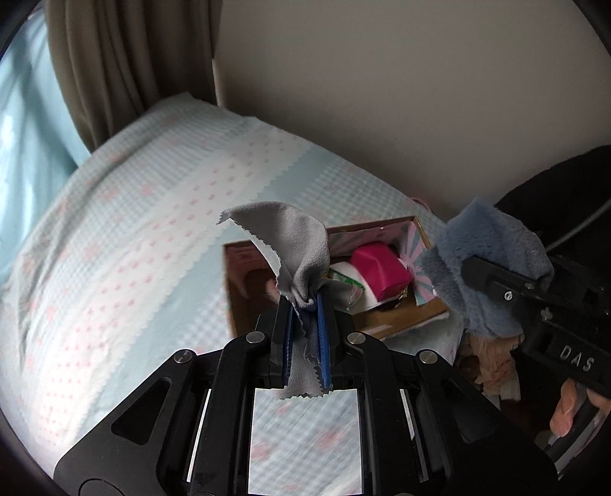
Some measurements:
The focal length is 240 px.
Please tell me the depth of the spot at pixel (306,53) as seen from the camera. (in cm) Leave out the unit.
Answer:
44.8
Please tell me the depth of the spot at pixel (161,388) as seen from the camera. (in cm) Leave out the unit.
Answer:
5.2
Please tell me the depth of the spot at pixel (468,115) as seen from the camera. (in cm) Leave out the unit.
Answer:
34.1
